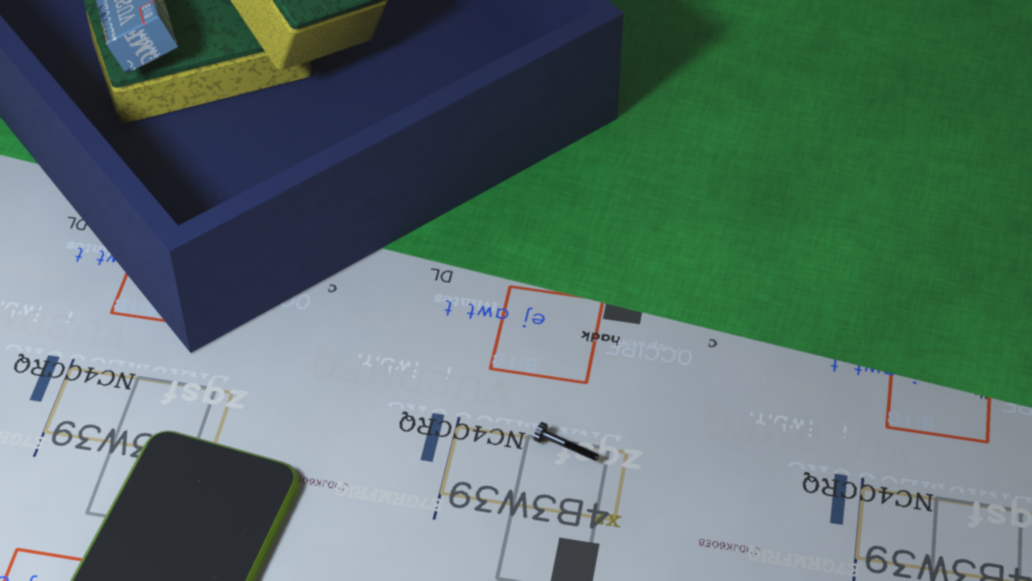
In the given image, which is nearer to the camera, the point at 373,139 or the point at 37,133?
the point at 373,139

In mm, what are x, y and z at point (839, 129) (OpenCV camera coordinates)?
(169, -84, 1044)

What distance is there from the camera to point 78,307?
969 millimetres

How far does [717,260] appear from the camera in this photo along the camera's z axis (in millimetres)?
987

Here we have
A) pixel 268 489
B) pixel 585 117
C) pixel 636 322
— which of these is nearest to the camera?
pixel 268 489

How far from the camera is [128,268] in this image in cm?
97.2

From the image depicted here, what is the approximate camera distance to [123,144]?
3.387 feet

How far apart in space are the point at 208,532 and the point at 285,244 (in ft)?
0.477

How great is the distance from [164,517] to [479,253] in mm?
211

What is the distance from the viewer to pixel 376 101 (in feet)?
3.453

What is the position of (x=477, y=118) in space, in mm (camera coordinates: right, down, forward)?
(-19, -84, 972)

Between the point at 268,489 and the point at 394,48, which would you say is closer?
the point at 268,489

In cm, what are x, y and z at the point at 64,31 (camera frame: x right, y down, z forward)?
(-24.6, -14.1, 108.6)

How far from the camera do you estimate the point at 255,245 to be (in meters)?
0.928

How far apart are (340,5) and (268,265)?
0.147 metres

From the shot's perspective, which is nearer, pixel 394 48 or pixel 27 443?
pixel 27 443

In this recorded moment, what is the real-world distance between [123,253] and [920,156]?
1.339 feet

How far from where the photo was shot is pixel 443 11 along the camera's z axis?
1096 millimetres

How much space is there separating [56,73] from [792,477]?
45.0 cm

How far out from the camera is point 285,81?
105.8cm

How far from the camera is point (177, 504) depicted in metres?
0.888

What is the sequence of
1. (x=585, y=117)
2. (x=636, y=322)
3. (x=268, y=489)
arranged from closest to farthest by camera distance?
(x=268, y=489) < (x=636, y=322) < (x=585, y=117)

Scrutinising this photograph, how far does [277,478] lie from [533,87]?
23.5 cm
